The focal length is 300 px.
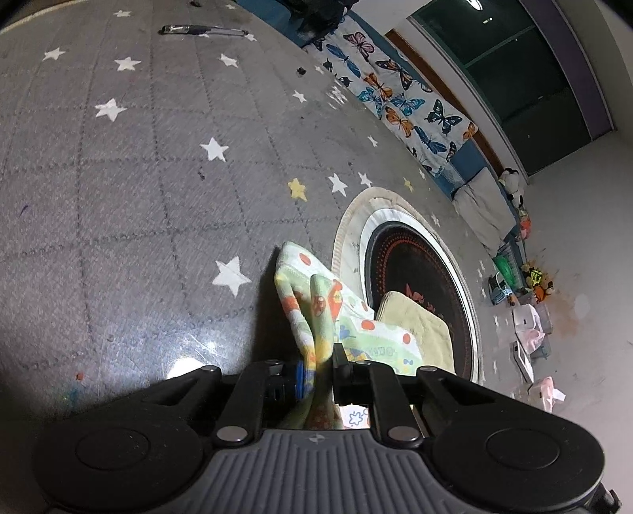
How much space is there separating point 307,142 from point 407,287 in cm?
18.4

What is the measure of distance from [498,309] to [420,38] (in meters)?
2.31

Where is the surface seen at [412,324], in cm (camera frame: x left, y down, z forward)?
(-8.5, 4.3, 25.7)

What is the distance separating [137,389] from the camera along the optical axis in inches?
4.27

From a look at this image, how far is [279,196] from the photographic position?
221 millimetres

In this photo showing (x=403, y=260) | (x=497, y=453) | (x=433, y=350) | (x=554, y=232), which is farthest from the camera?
(x=554, y=232)

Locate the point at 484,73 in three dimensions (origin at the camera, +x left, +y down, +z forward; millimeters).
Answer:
(-1503, -1855, 1876)

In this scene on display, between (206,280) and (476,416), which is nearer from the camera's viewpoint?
(476,416)

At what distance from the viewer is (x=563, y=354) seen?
1.47 metres

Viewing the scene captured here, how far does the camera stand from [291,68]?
0.34 metres

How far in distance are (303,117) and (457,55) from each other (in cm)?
265.4

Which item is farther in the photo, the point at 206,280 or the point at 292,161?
the point at 292,161

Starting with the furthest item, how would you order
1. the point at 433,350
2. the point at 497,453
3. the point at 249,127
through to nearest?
1. the point at 433,350
2. the point at 249,127
3. the point at 497,453

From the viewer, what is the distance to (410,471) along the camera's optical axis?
0.05 m

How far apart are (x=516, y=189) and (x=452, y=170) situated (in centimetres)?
66.3

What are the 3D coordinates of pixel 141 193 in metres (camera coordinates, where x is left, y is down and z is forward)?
(0.103, -0.049, 0.144)

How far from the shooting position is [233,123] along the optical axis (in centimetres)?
21.7

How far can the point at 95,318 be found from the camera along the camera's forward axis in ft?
0.35

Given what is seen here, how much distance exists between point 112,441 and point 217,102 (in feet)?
0.84

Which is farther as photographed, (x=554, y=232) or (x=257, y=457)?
(x=554, y=232)

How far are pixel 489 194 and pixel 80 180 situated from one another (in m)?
2.31

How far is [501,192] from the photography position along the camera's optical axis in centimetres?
188.3

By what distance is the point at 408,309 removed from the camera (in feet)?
0.85
